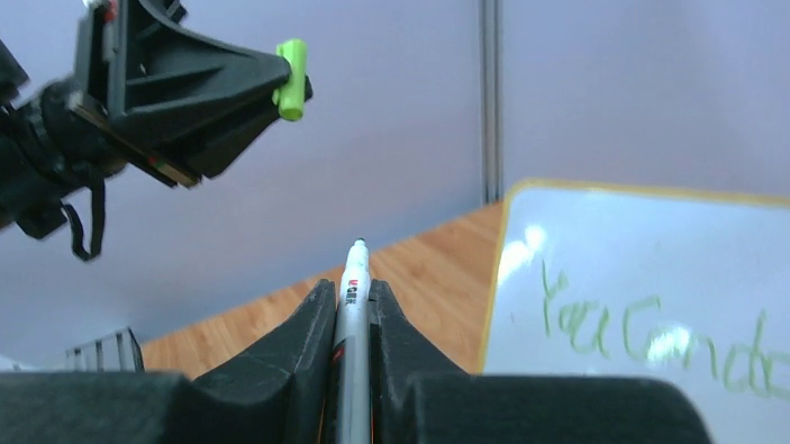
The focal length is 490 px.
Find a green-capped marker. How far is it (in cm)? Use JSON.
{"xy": [292, 50], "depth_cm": 22.5}
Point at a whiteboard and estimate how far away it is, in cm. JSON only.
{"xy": [677, 286], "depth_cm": 40.5}
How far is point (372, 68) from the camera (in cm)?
79.5
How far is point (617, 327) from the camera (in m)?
0.422
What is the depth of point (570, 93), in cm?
77.7
